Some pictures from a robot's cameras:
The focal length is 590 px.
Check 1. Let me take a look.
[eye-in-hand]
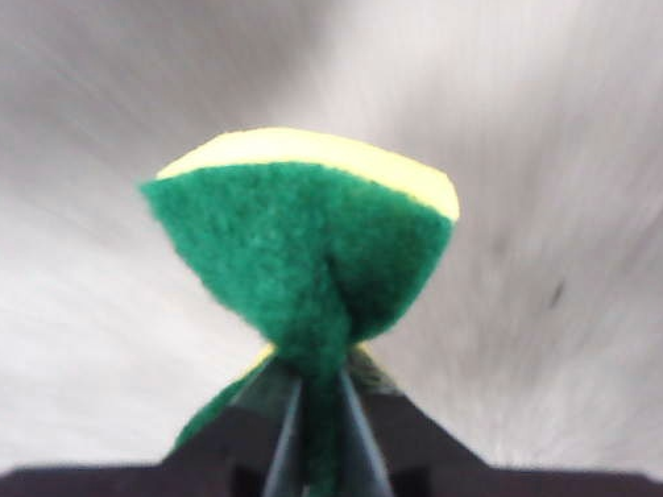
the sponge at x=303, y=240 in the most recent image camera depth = 10.6cm.
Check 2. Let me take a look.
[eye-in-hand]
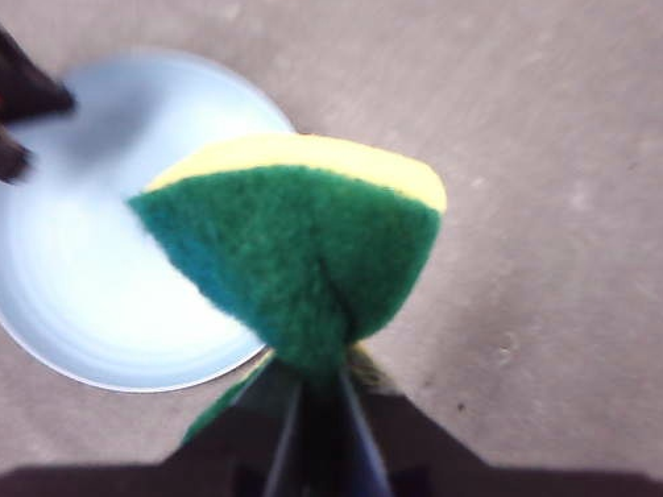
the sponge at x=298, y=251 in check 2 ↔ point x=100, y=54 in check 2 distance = 44.3cm.
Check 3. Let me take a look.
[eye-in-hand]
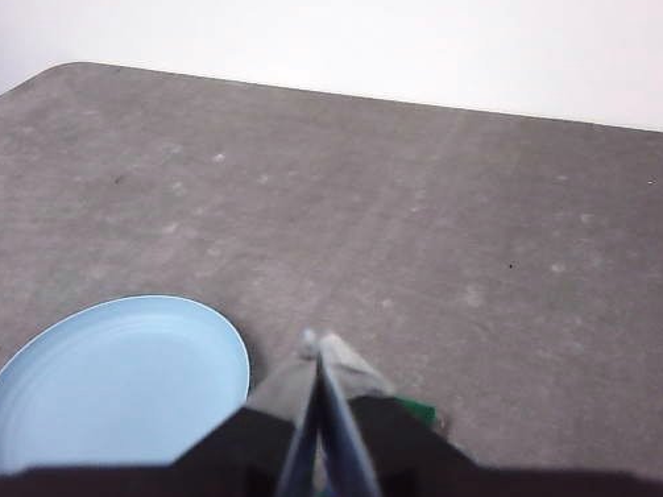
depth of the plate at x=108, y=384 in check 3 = 47.1cm.
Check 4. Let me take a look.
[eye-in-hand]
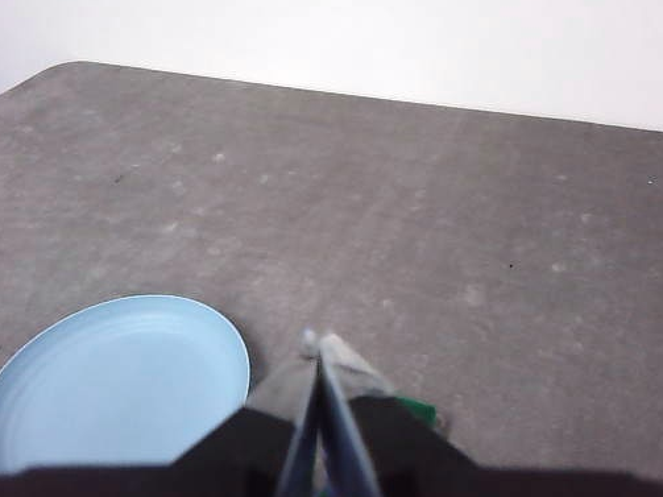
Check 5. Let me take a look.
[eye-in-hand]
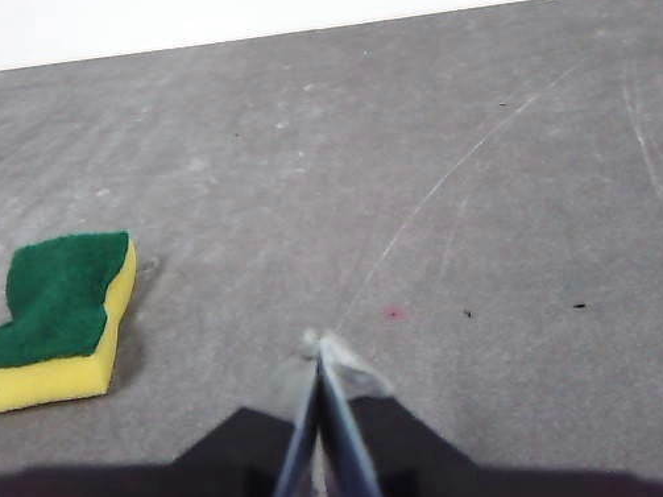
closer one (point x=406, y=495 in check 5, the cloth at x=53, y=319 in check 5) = Point x=406, y=495 in check 5.
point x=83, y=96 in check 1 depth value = 22.6cm.
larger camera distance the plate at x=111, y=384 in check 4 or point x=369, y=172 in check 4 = Point x=369, y=172 in check 4.
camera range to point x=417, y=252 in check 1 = 11.2cm.
